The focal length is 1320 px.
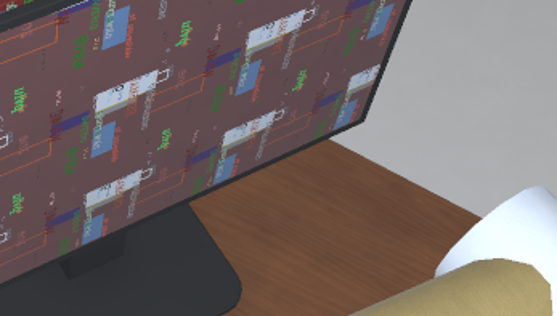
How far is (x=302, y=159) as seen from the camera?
128.4 centimetres

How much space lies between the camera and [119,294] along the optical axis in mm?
1156

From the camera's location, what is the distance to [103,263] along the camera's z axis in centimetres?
116.8

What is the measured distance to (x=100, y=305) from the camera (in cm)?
114.6

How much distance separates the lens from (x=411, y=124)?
7.412 ft

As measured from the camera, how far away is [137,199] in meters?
1.084

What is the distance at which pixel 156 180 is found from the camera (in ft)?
3.532

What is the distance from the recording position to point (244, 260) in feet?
3.967
